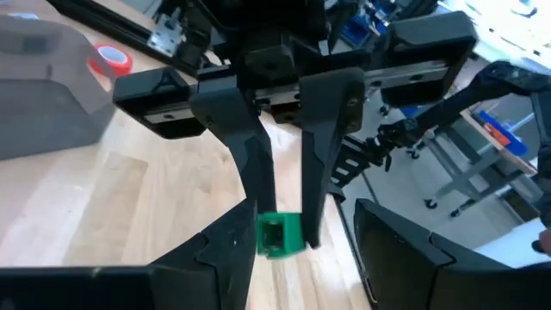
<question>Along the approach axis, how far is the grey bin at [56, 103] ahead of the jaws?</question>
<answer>266 millimetres</answer>
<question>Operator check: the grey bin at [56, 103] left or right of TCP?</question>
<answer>Left</answer>
